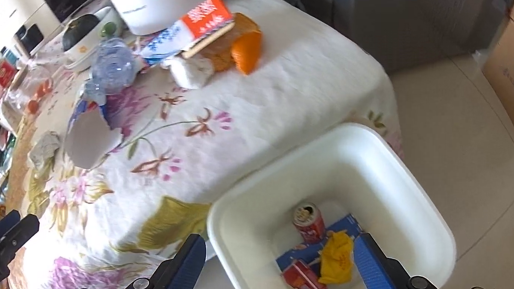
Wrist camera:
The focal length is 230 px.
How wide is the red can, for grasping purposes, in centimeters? 4.7 centimetres
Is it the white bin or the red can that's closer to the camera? the white bin
